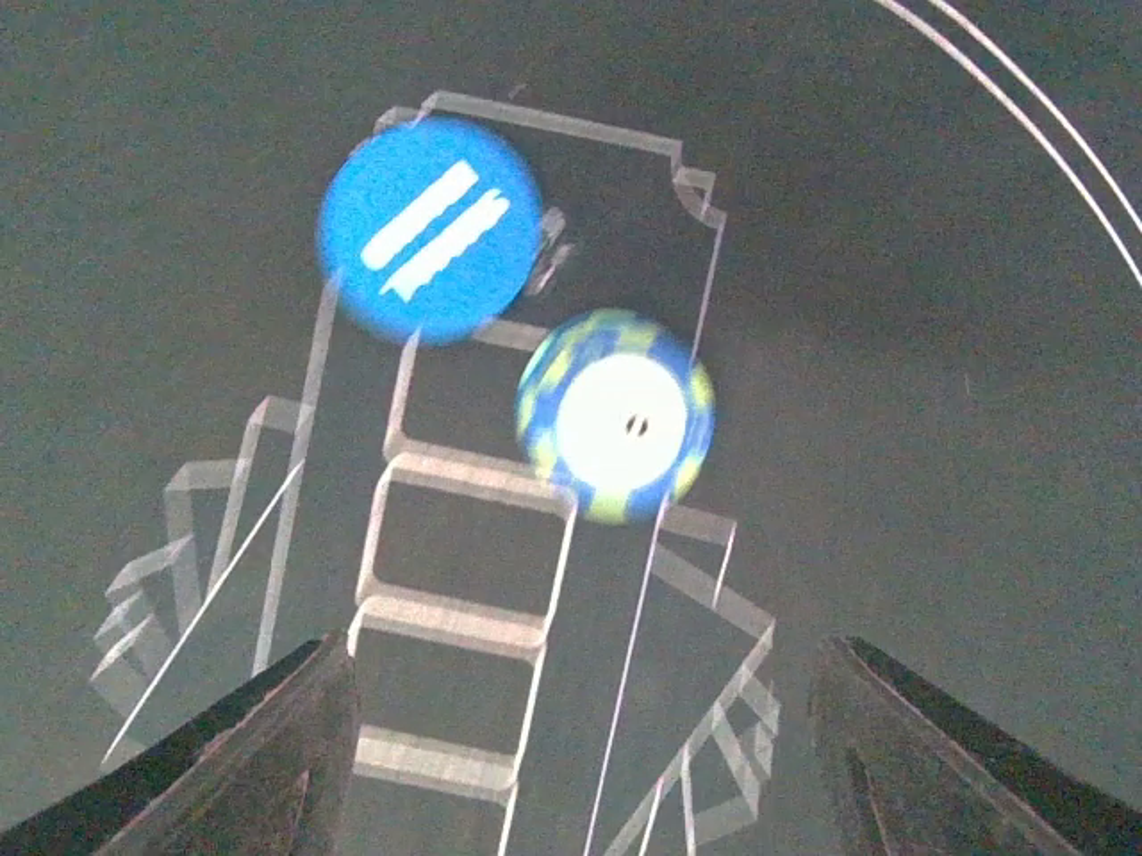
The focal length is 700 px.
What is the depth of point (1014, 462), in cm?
16.5
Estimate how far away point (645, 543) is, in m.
0.17
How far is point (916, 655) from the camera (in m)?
0.17
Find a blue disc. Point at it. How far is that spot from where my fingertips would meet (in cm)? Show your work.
Where the fingertips would meet: pixel (584, 673), depth ≈ 9.6 cm
Blue disc: pixel (430, 232), depth ≈ 15.9 cm
Forward = object depth − fingertip depth = 15.9 − 9.6 = 6.3 cm
Right of the fingertips ≈ -3.3 cm
Down from the fingertips ≈ -7.8 cm
Straight-line distance = √(forward² + right² + down²) = √(6.3² + (-3.3)² + (-7.8)²) = 10.6 cm
